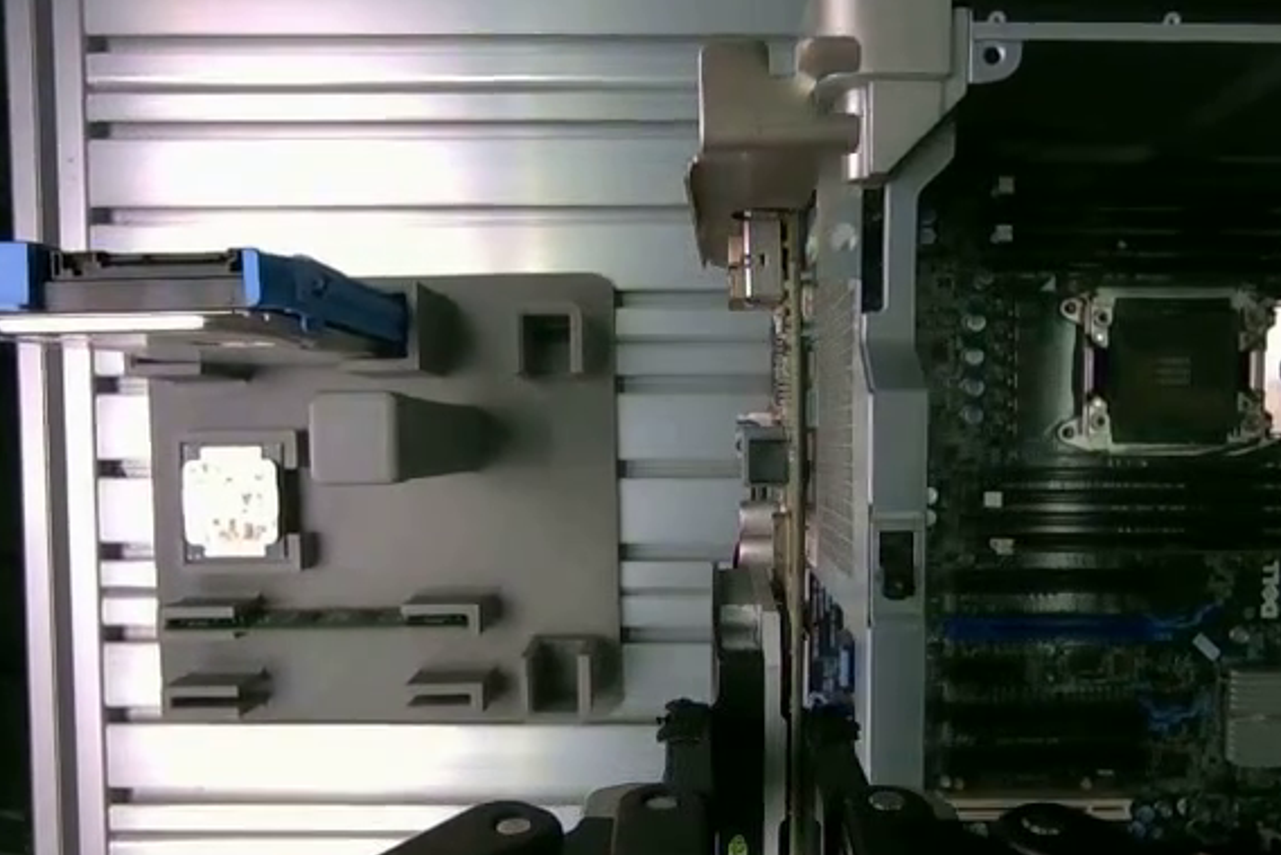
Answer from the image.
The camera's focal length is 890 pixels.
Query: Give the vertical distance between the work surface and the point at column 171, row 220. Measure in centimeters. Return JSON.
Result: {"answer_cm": 0.0}
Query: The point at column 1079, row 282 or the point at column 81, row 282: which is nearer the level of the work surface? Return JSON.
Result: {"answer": "point at column 1079, row 282"}
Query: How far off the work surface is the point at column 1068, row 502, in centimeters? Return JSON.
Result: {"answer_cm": 1.6}
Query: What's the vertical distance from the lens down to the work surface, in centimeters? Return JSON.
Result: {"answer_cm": 41.9}
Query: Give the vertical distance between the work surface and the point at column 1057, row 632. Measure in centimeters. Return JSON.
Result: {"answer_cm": 1.5}
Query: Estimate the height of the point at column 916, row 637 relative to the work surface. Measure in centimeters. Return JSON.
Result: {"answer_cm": 16.6}
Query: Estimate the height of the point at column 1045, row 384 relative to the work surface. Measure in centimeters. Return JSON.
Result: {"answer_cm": 1.6}
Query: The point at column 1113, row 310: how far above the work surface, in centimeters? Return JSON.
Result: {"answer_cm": 1.5}
